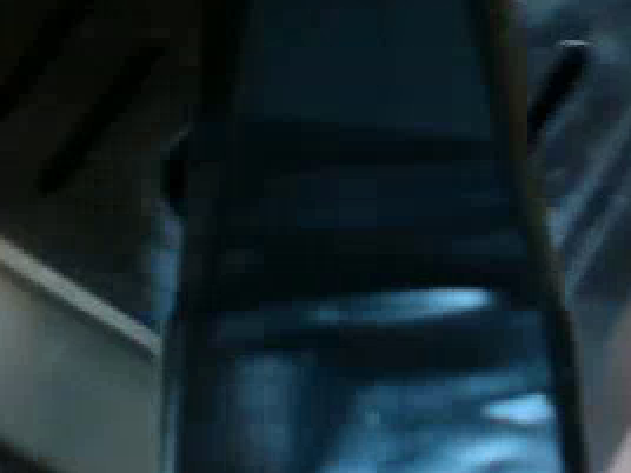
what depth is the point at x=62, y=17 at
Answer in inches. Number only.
9.7

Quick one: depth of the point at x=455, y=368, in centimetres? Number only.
8.7

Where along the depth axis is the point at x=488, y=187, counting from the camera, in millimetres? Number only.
92

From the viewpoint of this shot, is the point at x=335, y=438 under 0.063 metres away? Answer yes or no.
No

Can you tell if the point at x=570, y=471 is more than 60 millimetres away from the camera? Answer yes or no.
Yes

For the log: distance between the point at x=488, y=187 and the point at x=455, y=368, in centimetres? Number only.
1.3

